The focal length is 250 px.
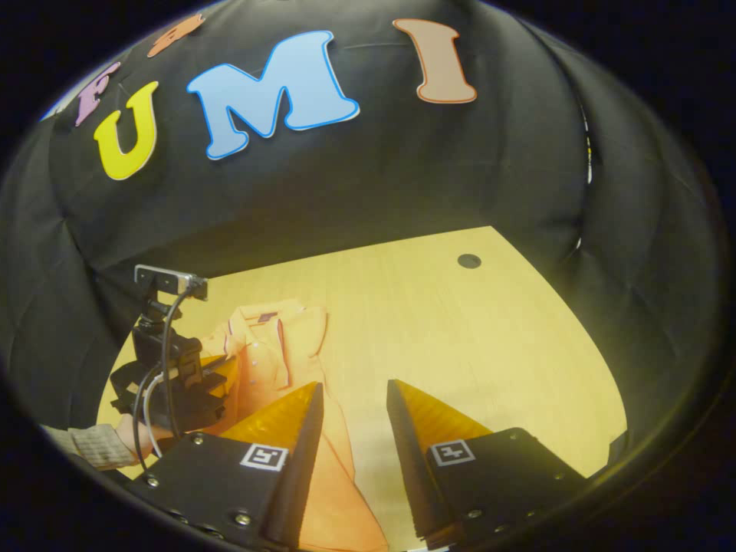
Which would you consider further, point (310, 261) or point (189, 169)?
point (310, 261)

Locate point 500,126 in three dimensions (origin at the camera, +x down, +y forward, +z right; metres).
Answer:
(-0.403, 0.418, 0.323)

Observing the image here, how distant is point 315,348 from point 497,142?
0.654m

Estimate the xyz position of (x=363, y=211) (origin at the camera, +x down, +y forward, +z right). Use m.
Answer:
(-0.180, 0.583, -0.009)

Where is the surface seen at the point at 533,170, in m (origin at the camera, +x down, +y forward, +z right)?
(-0.325, 0.496, 0.456)

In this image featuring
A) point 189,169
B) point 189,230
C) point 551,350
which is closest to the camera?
point 551,350

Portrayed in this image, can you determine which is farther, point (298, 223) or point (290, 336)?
point (298, 223)

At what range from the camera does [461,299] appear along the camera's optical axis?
467 millimetres

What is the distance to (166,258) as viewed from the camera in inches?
22.27

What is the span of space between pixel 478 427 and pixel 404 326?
347 mm

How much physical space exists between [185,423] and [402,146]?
0.666 metres

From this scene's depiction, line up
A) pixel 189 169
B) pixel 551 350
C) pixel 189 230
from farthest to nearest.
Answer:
1. pixel 189 230
2. pixel 189 169
3. pixel 551 350

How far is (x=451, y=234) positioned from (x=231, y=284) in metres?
0.664

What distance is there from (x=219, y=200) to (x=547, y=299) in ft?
2.651

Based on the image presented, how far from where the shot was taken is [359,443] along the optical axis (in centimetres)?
25.6

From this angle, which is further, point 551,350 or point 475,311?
point 475,311

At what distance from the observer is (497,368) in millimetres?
320

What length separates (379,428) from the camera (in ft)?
0.893

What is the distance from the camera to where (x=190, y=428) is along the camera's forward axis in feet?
0.620

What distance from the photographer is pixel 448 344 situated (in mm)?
379

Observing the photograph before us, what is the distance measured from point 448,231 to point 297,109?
0.532 metres

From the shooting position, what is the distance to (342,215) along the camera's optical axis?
58.7cm

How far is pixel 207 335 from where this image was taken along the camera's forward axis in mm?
473
